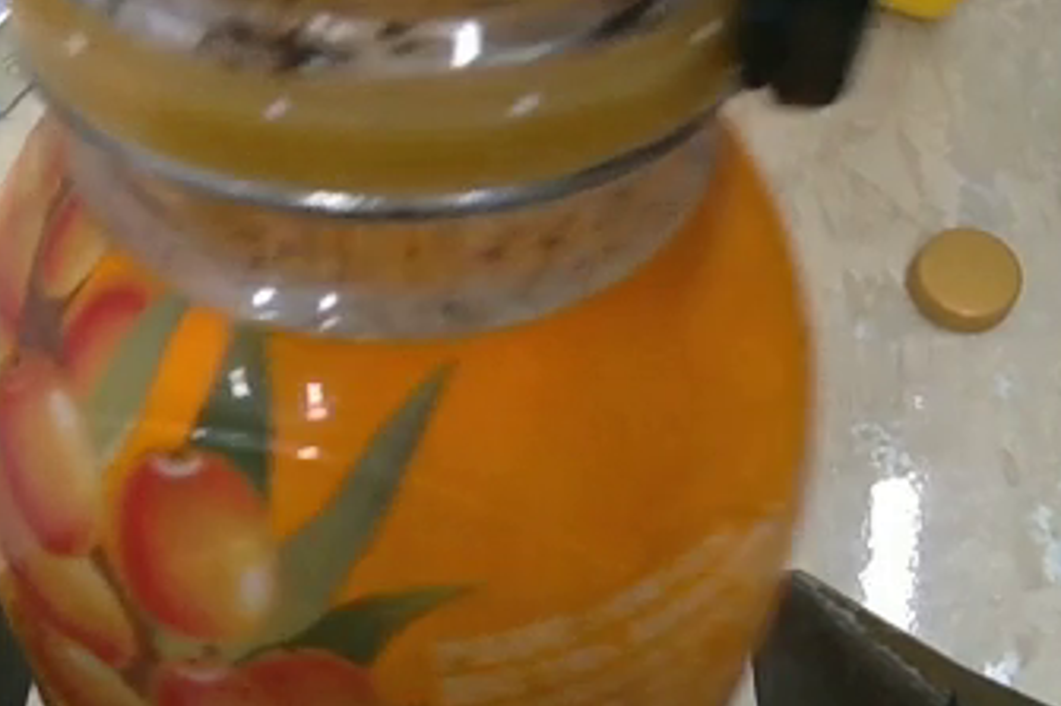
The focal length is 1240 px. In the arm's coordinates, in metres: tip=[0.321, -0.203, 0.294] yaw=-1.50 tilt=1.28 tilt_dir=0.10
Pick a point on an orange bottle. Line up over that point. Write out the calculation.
Orange bottle: pixel (384, 349)
Where the gripper would land: (389, 596)
Gap right in the picture ≈ 0.011 m
Gap up in the picture ≈ -0.012 m, ignoring height (the point only appears above the landing spot because of the viewpoint)
Picture right, in the arm's axes = (cos(yaw), sin(yaw)) = (cos(-1.50), sin(-1.50)) = (0.071, -0.997)
Picture up, in the arm's axes = (-sin(yaw), cos(yaw)) = (0.997, 0.071)
Move = gap right × picture right + gap up × picture up = 0.011 × (0.071, -0.997) + (-0.012) × (0.997, 0.071) = (-0.011, -0.012) m
Goal = tip + move = (0.321, -0.203) + (-0.011, -0.012) = (0.310, -0.215) m
Distance to move = √((-0.011)² + (-0.012)²) = 0.016 m
Lined up already (within 0.02 m)? 0.016 < 0.02, so yes
